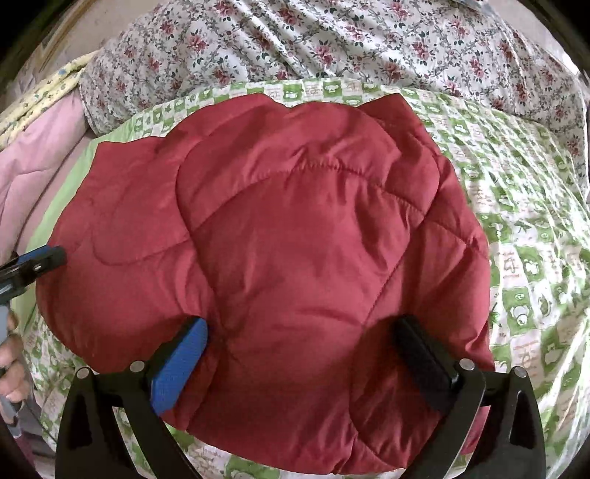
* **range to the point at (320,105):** 16.4 centimetres.
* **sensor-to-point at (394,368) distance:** 8.3 centimetres.
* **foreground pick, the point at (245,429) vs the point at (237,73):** The point at (245,429).
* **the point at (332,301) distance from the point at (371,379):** 4.0 centimetres.
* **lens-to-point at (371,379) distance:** 8.4 centimetres.
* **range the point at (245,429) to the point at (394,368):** 7.0 centimetres.
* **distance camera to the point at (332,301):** 9.0 centimetres.
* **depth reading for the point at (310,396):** 7.9 centimetres.
